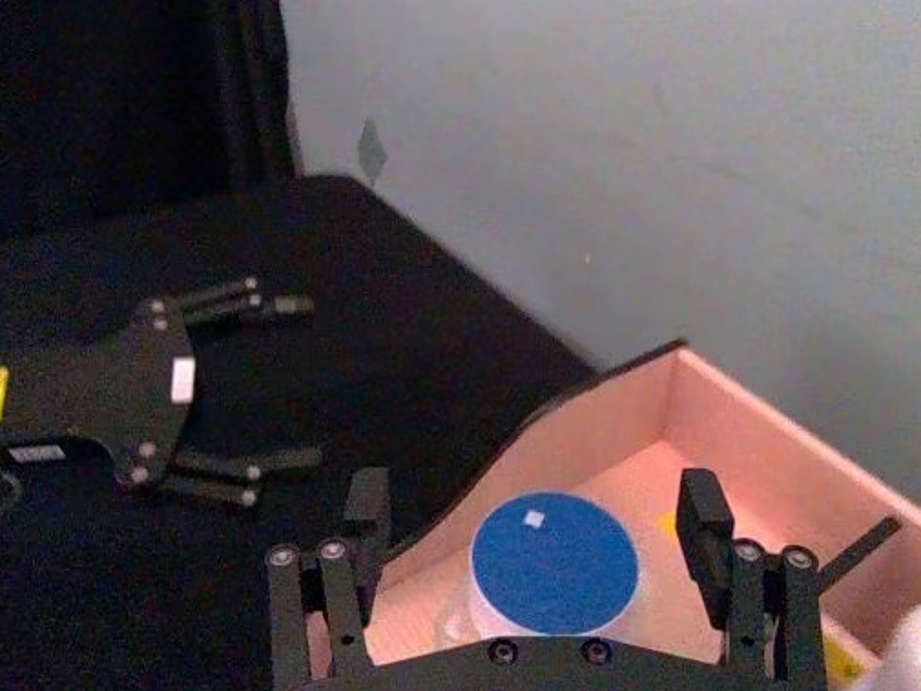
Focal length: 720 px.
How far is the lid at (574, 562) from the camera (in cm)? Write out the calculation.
Physical size ~ 5.1 cm
Edges: (473, 562), (639, 562)
Size in pixels = 639 - 473 = 166 px
Depth = focal length * physical size / size in pixels = 720 * 5.1 / 166 = 22.1 cm
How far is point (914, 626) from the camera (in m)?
0.15
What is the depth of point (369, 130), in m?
0.75
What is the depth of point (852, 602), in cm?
25.3
